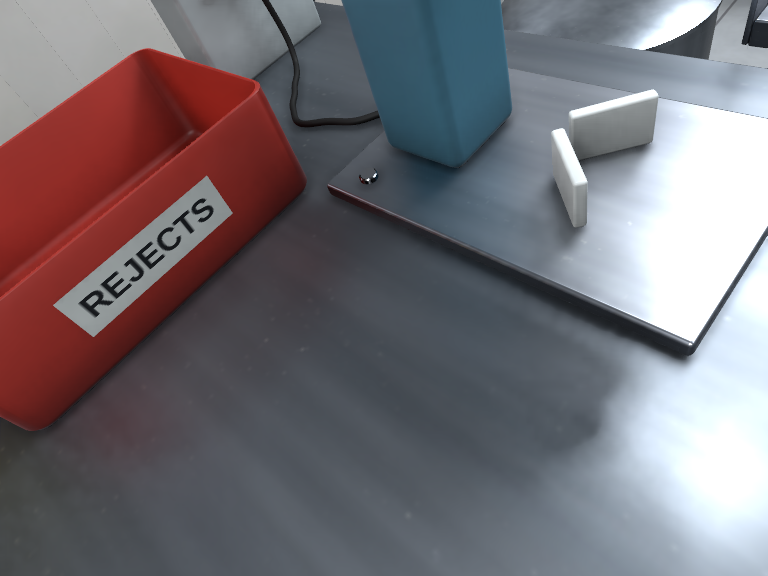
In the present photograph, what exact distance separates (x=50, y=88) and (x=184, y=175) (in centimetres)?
117.0

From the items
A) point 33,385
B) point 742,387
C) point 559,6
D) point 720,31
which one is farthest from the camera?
point 720,31

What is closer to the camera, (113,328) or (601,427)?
(601,427)

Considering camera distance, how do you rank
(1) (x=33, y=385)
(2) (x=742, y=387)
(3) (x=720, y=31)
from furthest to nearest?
(3) (x=720, y=31)
(1) (x=33, y=385)
(2) (x=742, y=387)

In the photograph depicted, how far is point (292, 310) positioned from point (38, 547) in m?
0.191

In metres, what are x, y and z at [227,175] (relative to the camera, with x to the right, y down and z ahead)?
(-0.106, -0.076, 0.365)

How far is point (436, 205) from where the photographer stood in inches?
14.08

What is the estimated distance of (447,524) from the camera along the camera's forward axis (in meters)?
0.247

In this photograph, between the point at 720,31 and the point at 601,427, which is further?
the point at 720,31

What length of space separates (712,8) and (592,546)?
692mm

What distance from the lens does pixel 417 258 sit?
1.149ft

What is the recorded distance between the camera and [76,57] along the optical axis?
4.117ft

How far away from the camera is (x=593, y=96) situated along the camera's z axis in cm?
38.0

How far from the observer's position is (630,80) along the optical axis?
1.307 ft

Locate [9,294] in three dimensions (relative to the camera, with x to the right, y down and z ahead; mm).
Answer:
(-205, 4, 296)

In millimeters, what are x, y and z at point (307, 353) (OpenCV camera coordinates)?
(-46, 40, 328)

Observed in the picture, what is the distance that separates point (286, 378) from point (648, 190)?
0.240 m

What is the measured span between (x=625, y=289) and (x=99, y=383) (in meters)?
0.331

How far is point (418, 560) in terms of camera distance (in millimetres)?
241

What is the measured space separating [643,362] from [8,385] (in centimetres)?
35.1

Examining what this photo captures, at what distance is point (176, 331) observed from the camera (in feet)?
1.216

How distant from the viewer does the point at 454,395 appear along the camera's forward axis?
0.285m

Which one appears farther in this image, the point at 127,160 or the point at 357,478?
the point at 127,160
